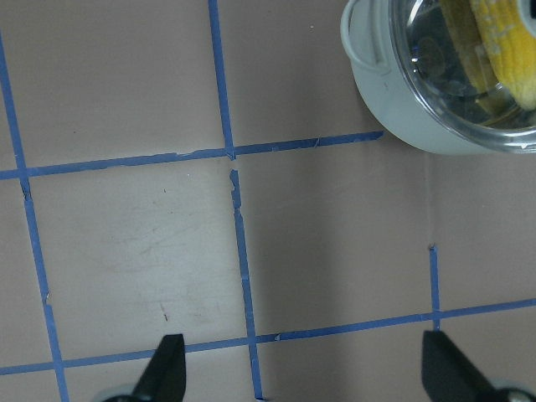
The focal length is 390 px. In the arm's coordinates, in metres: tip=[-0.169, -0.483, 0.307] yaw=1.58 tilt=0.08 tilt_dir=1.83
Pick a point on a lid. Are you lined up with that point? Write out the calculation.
Lid: pixel (466, 52)
Going straight down, the gripper lands at: (263, 226)
Offset right in the image ≈ 0.220 m
Offset up in the image ≈ 0.190 m
Image right, in the arm's axes = (cos(yaw), sin(yaw)) = (cos(1.58), sin(1.58)) = (-0.009, 1.000)
Image up, in the arm's axes = (-sin(yaw), cos(yaw)) = (-1.000, -0.009)
Move = offset right * image right + offset up * image up = 0.220 * (-0.009, 1.000) + 0.190 * (-1.000, -0.009) = (-0.192, 0.218) m
Goal = tip + move = (-0.169, -0.483) + (-0.192, 0.218) = (-0.361, -0.265) m
Length of the move = sqrt((-0.192)^2 + 0.218^2) = 0.290 m
Lined up (within 0.02 m)? 0.290 >= 0.02, so no
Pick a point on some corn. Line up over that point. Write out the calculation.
Corn: pixel (508, 43)
Going straight down, the gripper lands at: (263, 226)
Offset right in the image ≈ 0.238 m
Offset up in the image ≈ 0.186 m
Image right, in the arm's axes = (cos(yaw), sin(yaw)) = (cos(1.58), sin(1.58)) = (-0.009, 1.000)
Image up, in the arm's axes = (-sin(yaw), cos(yaw)) = (-1.000, -0.009)
Move = offset right * image right + offset up * image up = 0.238 * (-0.009, 1.000) + 0.186 * (-1.000, -0.009) = (-0.188, 0.236) m
Goal = tip + move = (-0.169, -0.483) + (-0.188, 0.236) = (-0.357, -0.247) m
Length of the move = sqrt((-0.188)^2 + 0.236^2) = 0.302 m
Lined up before moving (within 0.02 m)? 0.302 >= 0.02, so no
